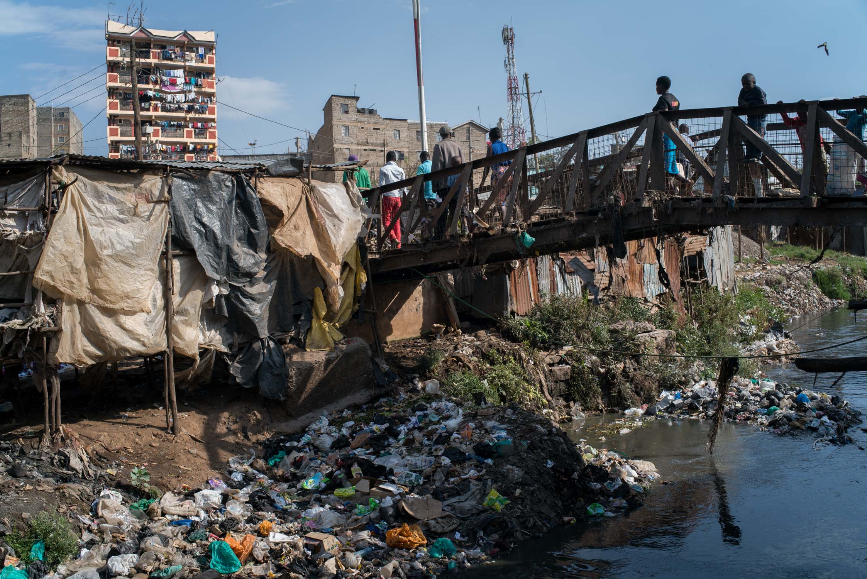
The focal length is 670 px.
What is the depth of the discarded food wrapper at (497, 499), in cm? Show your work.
Edges: (486, 494), (504, 507)
Real size ≈ 21.2 cm
Size in the image = √((504 - 486)² + (507 - 494)²) = 22 px
Depth = focal length × real size / size in the image = 670 × 21.2 / 22 = 645.6 cm
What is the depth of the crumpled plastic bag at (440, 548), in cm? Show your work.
Edges: (427, 548), (457, 548)
Real size ≈ 25.9 cm
Size in the image = 457 - 427 = 30 px
Depth = focal length × real size / size in the image = 670 × 25.9 / 30 = 578.4 cm
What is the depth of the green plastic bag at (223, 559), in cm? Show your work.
Edges: (224, 541), (224, 574)
Real size ≈ 27.5 cm
Size in the image = 574 - 541 = 33 px
Depth = focal length × real size / size in the image = 670 × 27.5 / 33 = 558.3 cm
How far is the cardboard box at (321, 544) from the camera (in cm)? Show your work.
Edges: (304, 538), (339, 545)
Real size ≈ 31.4 cm
Size in the image = √((339 - 304)² + (545 - 538)²) = 36 px
Depth = focal length × real size / size in the image = 670 × 31.4 / 36 = 584.4 cm
